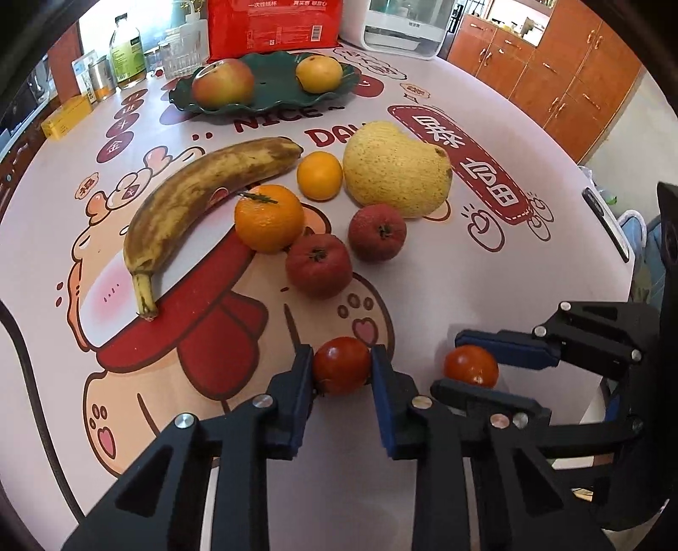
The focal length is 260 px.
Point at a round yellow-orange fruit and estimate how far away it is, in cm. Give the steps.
Pixel: (267, 226)
Edge pixels: (243, 242), (294, 194)
Span in the image = sqrt((294 - 243)^2 + (242 - 194)^2) = 70 px
Actual span: about 3.8 cm
Depth = focal length * actual span / span in the image = 260 * 3.8 / 70 = 14.1 cm
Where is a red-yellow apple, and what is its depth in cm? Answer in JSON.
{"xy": [222, 83], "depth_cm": 17.2}
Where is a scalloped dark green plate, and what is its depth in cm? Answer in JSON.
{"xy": [276, 88], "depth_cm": 24.4}
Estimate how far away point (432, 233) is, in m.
0.179
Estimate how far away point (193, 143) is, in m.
0.193
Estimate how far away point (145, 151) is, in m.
0.186
